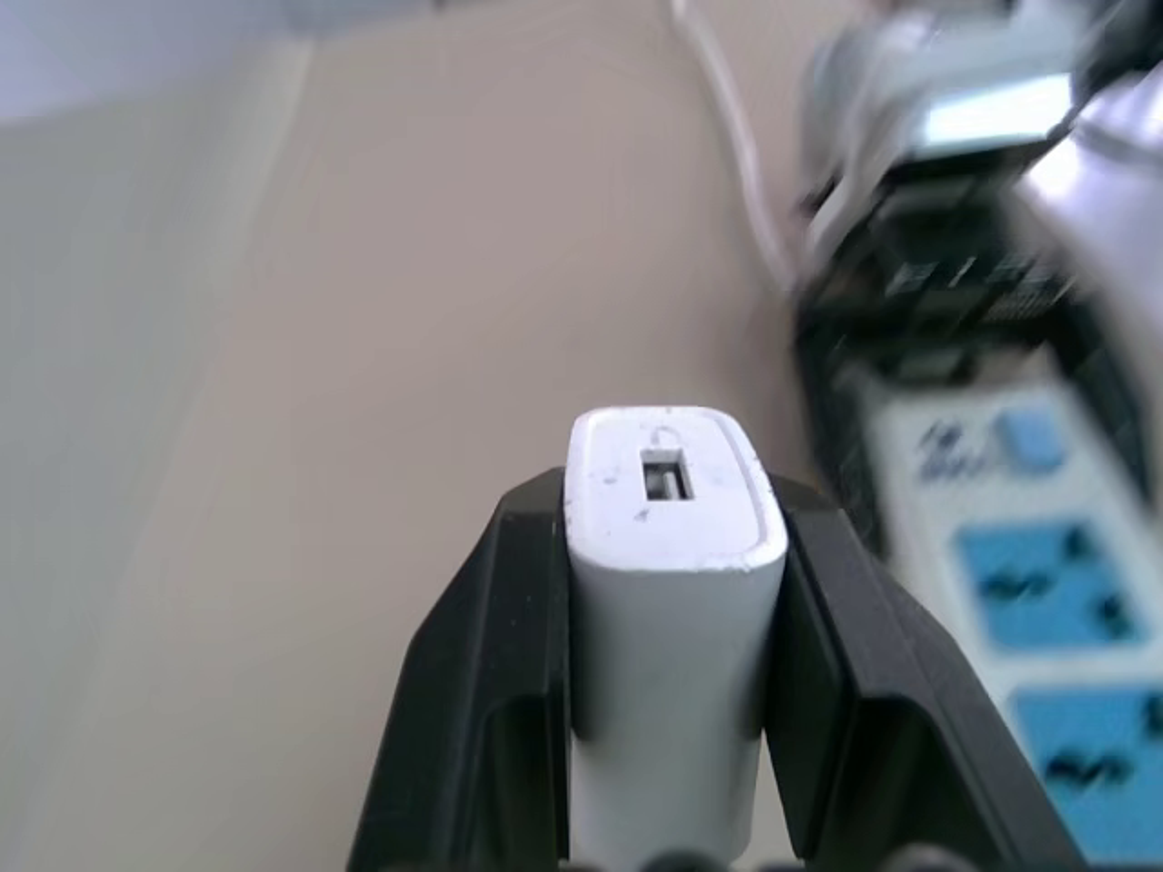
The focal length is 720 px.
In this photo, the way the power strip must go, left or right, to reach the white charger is left.
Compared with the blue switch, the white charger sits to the left in the photo.
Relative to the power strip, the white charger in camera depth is closer.
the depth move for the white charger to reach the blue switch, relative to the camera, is farther
